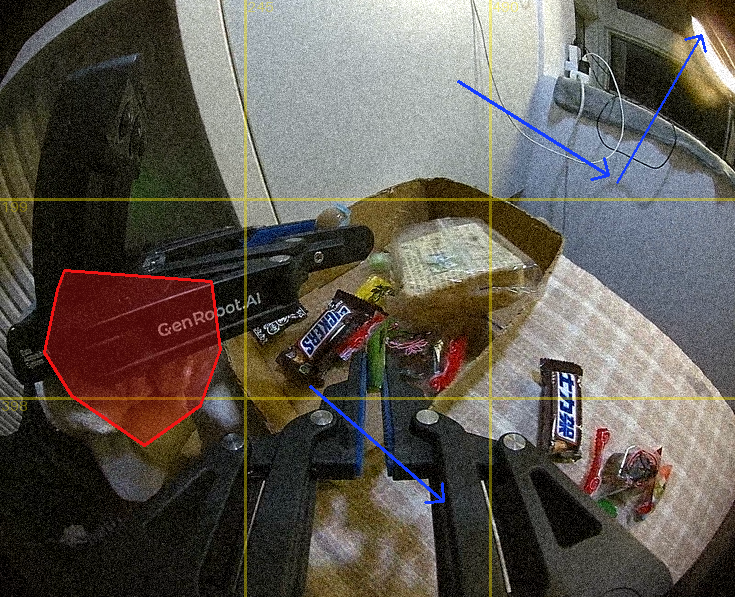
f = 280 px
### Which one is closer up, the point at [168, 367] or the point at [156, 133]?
The point at [168, 367]

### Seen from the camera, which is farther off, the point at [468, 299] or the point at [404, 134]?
The point at [404, 134]

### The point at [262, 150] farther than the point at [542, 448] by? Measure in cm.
9.5 centimeters

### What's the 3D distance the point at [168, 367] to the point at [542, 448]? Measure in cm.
21.3 centimeters

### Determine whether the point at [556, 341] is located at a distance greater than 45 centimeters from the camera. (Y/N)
N

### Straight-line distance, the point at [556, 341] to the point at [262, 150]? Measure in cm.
31.4 centimeters

